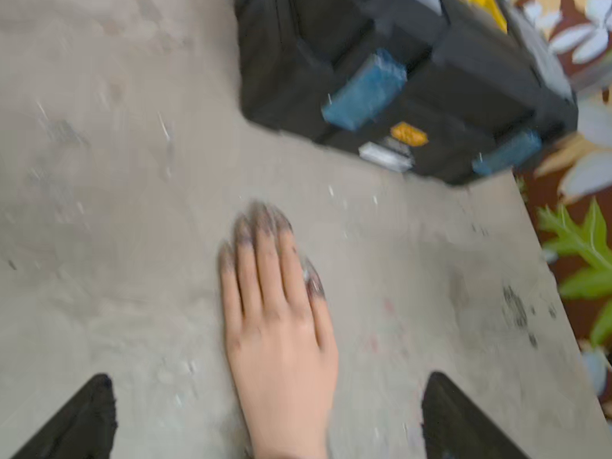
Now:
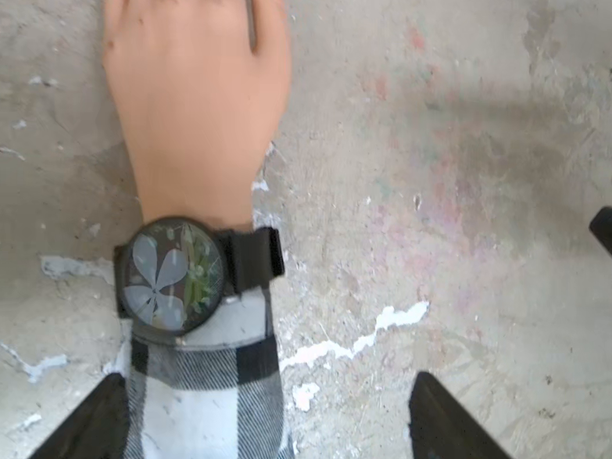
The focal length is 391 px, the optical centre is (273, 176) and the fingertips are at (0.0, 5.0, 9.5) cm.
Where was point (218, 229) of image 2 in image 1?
out of view
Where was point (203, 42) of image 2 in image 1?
[296, 346]
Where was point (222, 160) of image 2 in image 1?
[309, 426]
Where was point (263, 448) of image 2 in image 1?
out of view
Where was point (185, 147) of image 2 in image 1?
[291, 418]
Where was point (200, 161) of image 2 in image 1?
[300, 427]
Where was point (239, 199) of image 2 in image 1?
[319, 452]
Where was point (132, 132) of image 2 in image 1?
[254, 408]
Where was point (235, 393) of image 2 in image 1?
out of view
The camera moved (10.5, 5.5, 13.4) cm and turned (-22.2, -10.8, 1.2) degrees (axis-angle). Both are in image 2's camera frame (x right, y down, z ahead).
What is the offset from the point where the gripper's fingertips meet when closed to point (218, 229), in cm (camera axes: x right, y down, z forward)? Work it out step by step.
Match in image 1: out of view, so can't triangulate
Depth by eye: about 16.1 cm
Right of the camera = (x - centre x) * depth / focal length = (218 - 273) * 16.1 / 391 = -2.3 cm
Down from the camera = (y - centre y) * depth / focal length = (229 - 176) * 16.1 / 391 = 2.2 cm
From the fingertips = (right, down, depth) - fingertips = (-2.3, 2.2, 16.1) - (0.0, 5.0, 9.5) = (-2.3, -2.8, 6.6) cm
Between the fingers? no
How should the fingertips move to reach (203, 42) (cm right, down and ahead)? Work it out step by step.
Match in image 1: (296, 346)
Lens distortion: small
Corrected for the turn = (296, 346) rotated by (22.2, 10.8, -1.2) degrees = (369, 186)
Disparity in x = 369 - 203 = 166 px
Pixels from centre = 369 - 273 = 96 px
Depth = (focal length * move right - pixels from centre * move ahead) / disparity = (391 * 10.5 - 96 * 13.4) / 166 = (4105.5 - 1286.4) / 166 = 2819.1 / 166 = 17.0 cm
Right of the camera: about -3.1 cm
Down from the camera: about -5.5 cm
From the fingertips = (right, down, depth) - fingertips = (-3.1, -5.5, 17.0) - (0.0, 5.0, 9.5) = (-3.1, -10.5, 7.5) cm
Between the fingers? no
